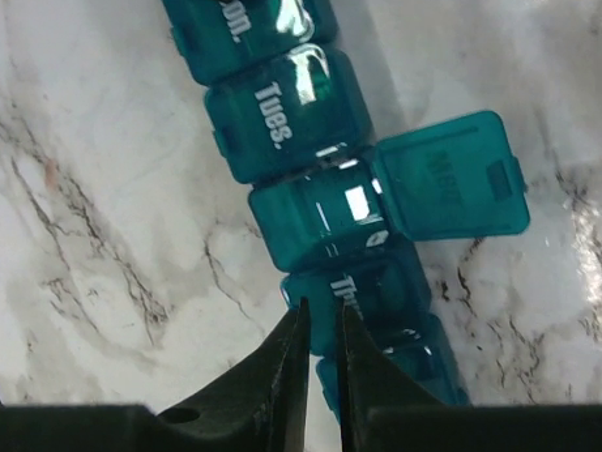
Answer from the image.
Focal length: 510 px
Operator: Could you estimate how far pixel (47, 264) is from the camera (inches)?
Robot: 8.7 inches.
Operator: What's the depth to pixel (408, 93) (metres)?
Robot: 0.148 metres.
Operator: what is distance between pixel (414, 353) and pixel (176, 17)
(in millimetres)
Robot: 113 millimetres.
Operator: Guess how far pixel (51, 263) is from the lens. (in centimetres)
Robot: 22.0 centimetres.
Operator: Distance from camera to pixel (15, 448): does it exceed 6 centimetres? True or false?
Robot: False.
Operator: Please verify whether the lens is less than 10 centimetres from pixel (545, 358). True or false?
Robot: False.
